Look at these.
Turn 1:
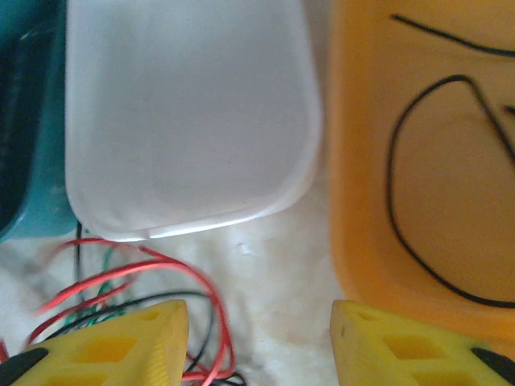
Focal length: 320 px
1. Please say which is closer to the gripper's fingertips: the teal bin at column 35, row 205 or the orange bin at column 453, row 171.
orange bin
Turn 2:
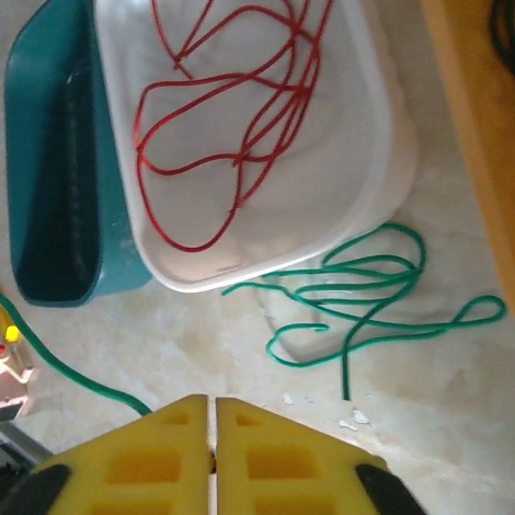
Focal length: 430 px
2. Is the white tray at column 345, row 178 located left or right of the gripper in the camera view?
right
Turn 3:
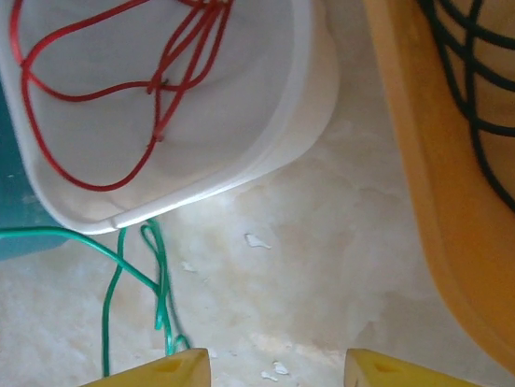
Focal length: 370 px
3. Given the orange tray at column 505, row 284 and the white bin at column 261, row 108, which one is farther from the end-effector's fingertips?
white bin
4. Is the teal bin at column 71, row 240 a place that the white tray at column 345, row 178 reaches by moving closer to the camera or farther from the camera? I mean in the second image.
farther
